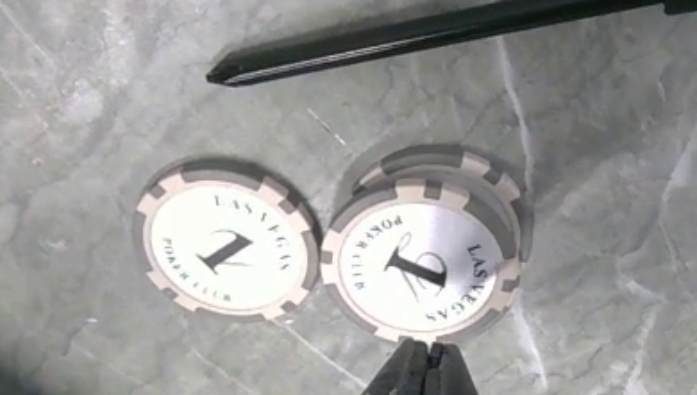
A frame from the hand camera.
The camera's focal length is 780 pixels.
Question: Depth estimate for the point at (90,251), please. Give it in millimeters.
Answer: ~180 mm

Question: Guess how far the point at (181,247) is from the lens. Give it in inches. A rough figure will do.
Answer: ~7 in

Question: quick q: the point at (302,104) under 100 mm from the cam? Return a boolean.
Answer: false

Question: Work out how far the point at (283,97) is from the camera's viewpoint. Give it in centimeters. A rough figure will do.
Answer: ~15 cm

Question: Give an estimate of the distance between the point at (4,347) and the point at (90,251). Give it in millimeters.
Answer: ~41 mm

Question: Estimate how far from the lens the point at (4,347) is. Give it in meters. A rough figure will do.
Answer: ~0.20 m

